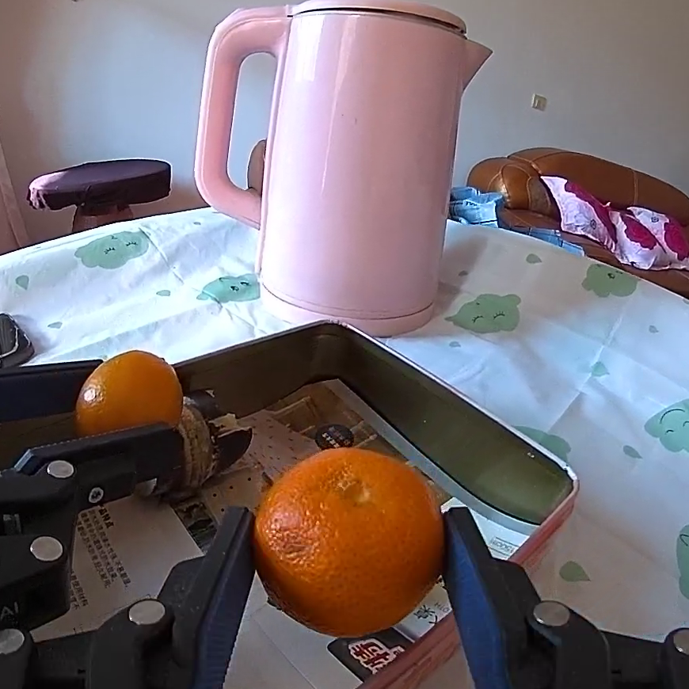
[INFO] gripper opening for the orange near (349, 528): 4.2 centimetres
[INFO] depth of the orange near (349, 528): 9.9 centimetres
